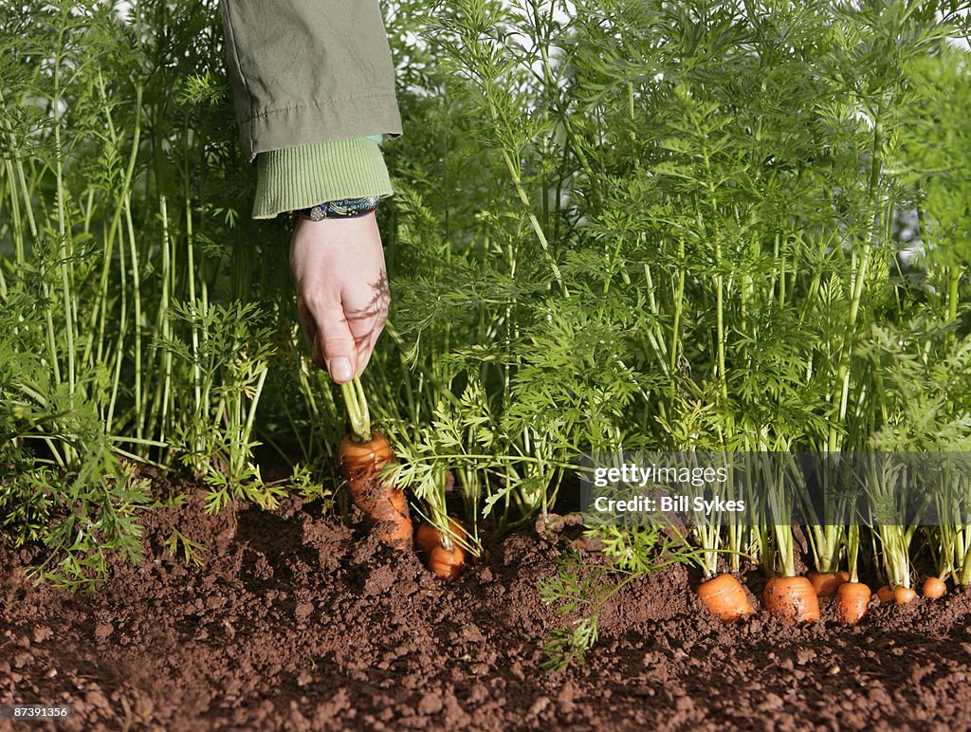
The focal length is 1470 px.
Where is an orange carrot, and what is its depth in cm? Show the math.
Pixel: (374, 488)
Edges: (350, 435), (403, 545)
Size in pixels = √((403 − 350)² + (545 − 435)²) = 122 px
True size ≈ 10.6 cm
Depth = focal length × true size / size in pixels = 1470 × 10.6 / 122 = 127.7 cm
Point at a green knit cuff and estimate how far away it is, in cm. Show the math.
Pixel: (320, 174)
Edges: (256, 188), (383, 161)
Size in pixels = √((383 − 256)² + (188 − 161)²) = 130 px
True size ≈ 9.7 cm
Depth = focal length × true size / size in pixels = 1470 × 9.7 / 130 = 109.7 cm
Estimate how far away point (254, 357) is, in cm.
125.6
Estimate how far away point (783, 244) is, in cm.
115.1
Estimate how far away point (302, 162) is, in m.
1.098
